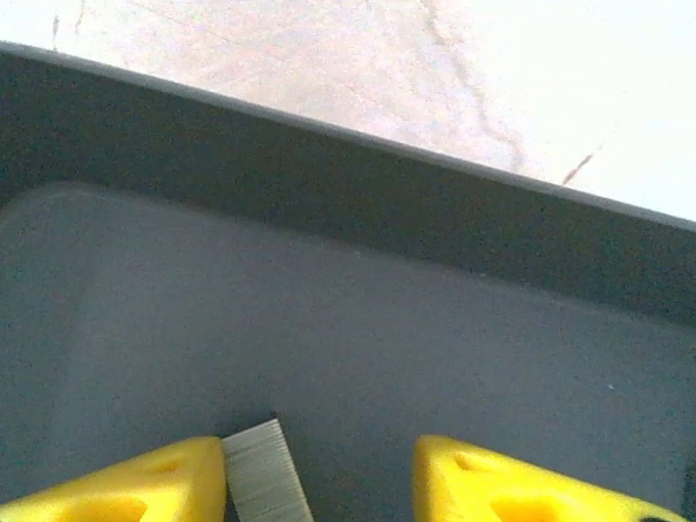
How much extra distance from the camera does the spot at (273,481) have compared with the spot at (166,129)? Answer: 0.021 metres
What is the depth value of the spot at (143,361)? Answer: 0.101 metres
The spot at (235,436) — depth? Answer: 0.097 metres
depth from camera for the spot at (507,197) Answer: 0.080 metres
If I drew a straight line from the spot at (166,129) to the spot at (235,436), how long would it be? Answer: 0.055 metres
